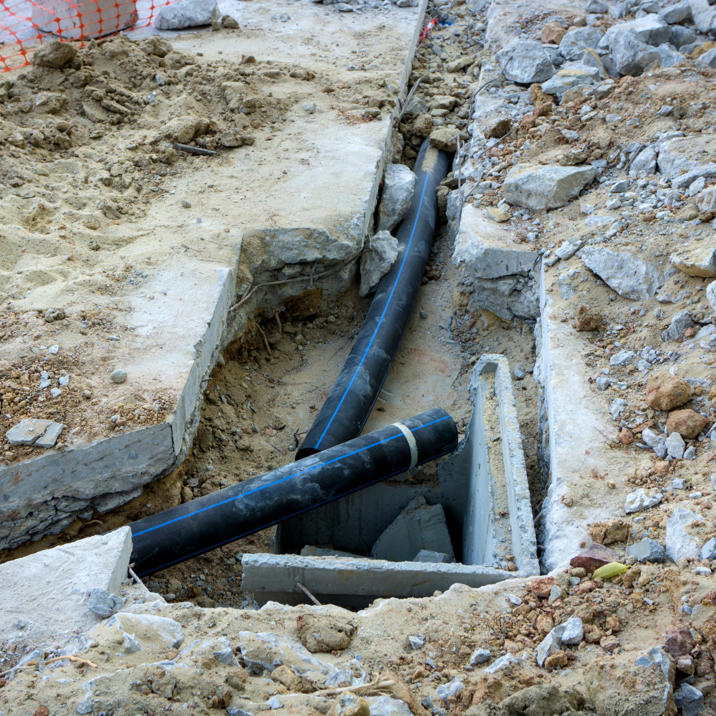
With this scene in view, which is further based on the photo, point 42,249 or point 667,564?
point 42,249

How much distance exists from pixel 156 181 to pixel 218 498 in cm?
334

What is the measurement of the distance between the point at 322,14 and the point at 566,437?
843cm

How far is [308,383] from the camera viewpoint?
5.20 m

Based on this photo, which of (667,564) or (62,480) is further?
(62,480)

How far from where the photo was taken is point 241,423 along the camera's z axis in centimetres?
469

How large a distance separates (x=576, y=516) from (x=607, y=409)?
0.73 m

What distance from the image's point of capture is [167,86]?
6715 mm

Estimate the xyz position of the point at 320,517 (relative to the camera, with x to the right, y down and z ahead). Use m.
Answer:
(-0.27, 1.12, 4.34)

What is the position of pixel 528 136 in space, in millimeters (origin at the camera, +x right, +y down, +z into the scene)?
(1603, -2073, 5777)

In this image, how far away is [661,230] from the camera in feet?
13.5

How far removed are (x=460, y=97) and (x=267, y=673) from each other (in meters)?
7.45

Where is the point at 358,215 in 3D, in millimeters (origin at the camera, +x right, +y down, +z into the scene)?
(7, -1185, 5109)

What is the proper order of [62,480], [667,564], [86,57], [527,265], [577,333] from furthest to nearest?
[86,57] → [527,265] → [577,333] → [62,480] → [667,564]

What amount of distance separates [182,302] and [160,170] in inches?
82.5

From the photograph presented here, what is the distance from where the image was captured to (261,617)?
251 cm

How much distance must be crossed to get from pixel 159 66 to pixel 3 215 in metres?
3.24

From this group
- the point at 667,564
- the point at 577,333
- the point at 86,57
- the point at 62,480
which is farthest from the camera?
the point at 86,57

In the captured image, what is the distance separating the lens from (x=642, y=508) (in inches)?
113

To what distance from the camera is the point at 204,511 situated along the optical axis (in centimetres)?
344

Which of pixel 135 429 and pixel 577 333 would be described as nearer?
pixel 135 429

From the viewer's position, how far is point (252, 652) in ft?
7.39

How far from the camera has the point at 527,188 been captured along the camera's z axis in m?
5.02
